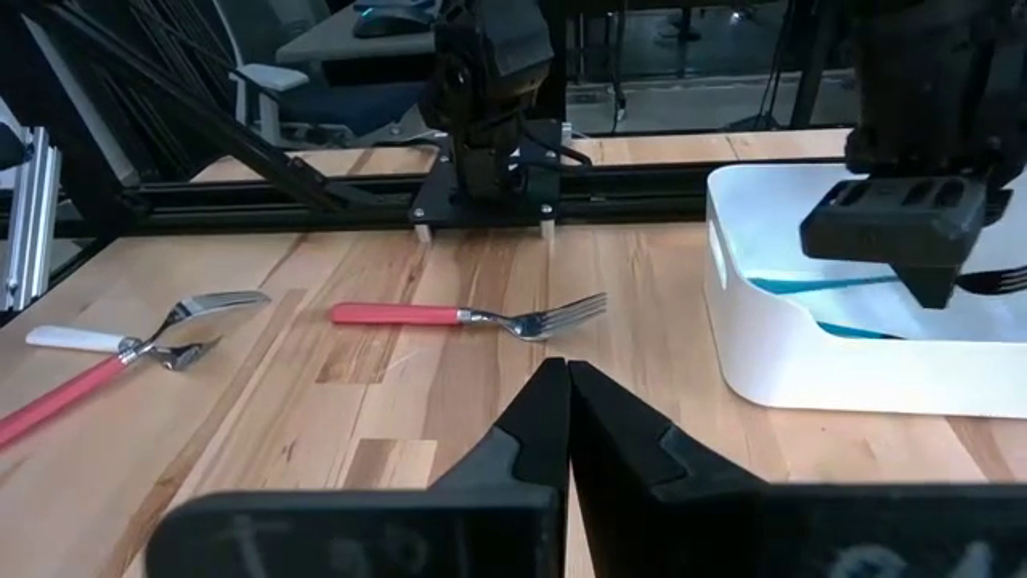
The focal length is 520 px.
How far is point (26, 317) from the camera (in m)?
0.40
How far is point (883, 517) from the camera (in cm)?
3.5
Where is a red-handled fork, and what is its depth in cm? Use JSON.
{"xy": [536, 326], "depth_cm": 34.6}
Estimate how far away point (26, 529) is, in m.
0.26
